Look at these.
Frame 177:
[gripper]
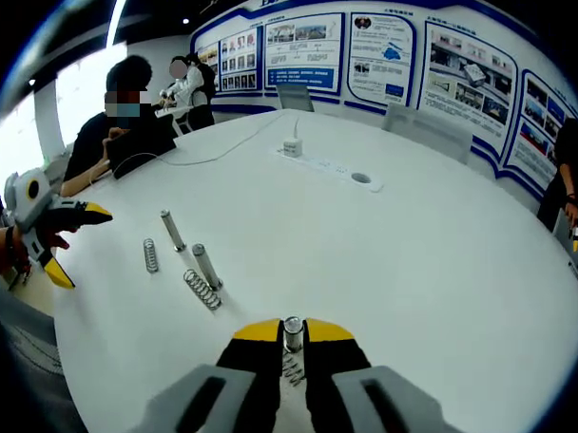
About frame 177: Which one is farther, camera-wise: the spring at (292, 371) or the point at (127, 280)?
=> the point at (127, 280)
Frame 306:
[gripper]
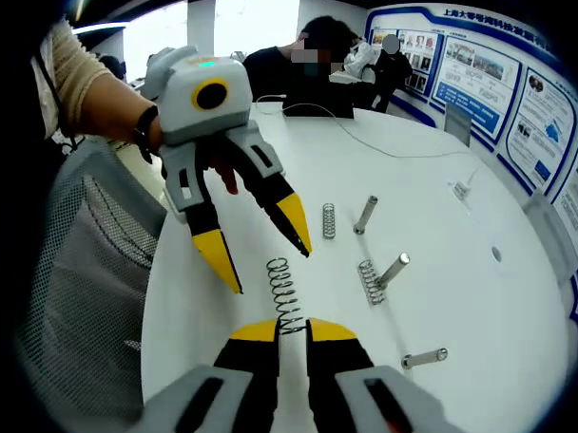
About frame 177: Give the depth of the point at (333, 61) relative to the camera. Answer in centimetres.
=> 165.6 centimetres
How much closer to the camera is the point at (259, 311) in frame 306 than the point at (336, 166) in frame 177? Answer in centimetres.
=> 23.7 centimetres
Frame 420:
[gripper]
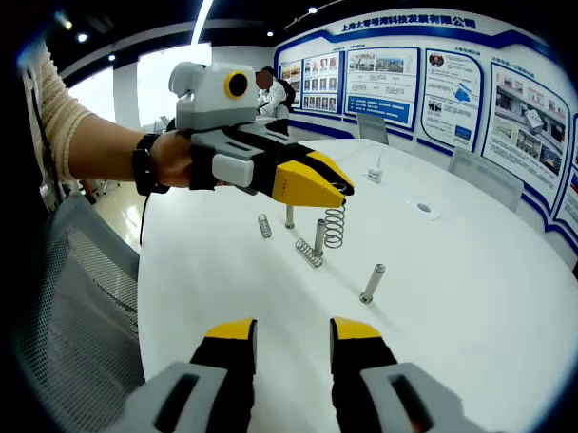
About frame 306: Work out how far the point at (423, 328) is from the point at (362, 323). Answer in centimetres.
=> 8.0 centimetres
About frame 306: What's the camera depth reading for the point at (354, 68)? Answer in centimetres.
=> 175.7 centimetres
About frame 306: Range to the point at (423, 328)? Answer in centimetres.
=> 16.3 centimetres
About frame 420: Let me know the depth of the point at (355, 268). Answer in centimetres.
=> 26.2 centimetres
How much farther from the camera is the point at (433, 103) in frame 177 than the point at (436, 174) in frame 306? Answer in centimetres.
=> 84.1 centimetres
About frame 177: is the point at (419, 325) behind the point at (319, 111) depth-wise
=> no
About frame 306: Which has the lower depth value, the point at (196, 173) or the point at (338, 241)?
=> the point at (196, 173)
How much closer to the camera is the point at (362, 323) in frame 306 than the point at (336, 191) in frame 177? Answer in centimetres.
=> 16.3 centimetres
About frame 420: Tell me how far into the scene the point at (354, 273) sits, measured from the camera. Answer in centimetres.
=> 25.5 centimetres
